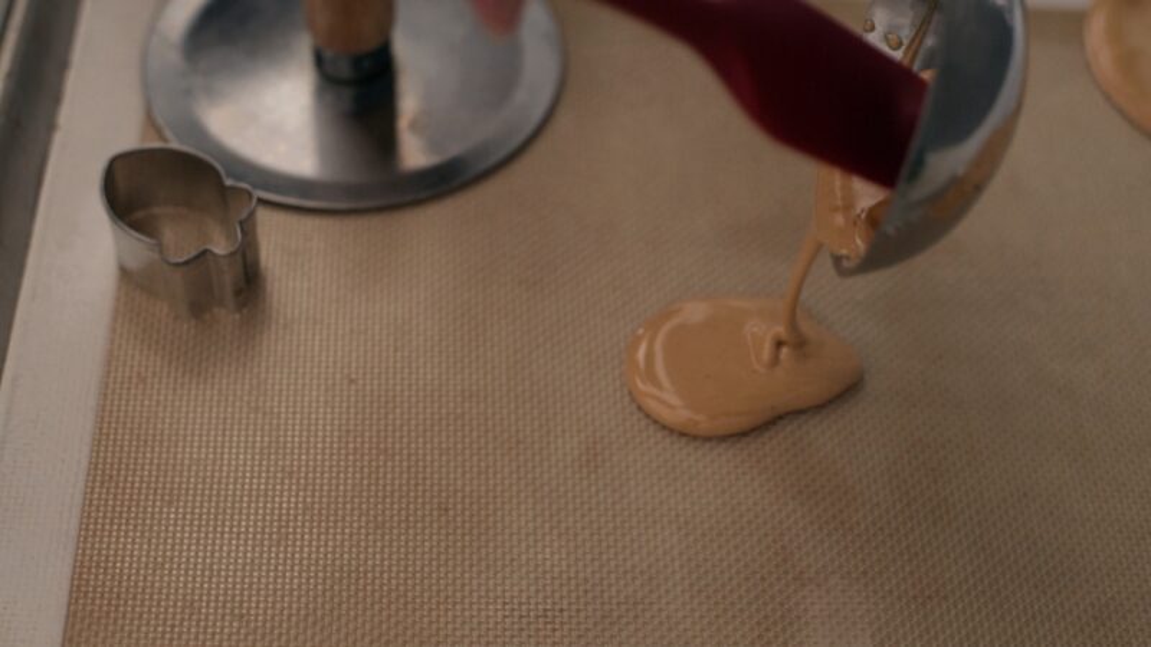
Q1. Would a 83 mm slot accommodate the metal cookie cutter near x=183, y=227 widthwise?
A1. Yes.

